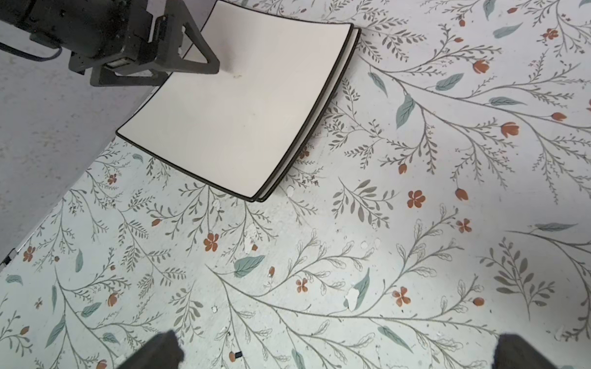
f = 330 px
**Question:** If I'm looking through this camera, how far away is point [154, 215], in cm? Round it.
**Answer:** 40cm.

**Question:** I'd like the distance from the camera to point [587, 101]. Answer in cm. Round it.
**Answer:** 26cm.

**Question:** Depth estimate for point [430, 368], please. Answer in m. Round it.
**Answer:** 0.24m.

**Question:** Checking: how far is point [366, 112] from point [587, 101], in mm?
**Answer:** 201mm.

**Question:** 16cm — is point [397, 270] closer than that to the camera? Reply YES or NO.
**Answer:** NO.

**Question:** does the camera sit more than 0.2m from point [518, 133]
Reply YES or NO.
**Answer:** YES.

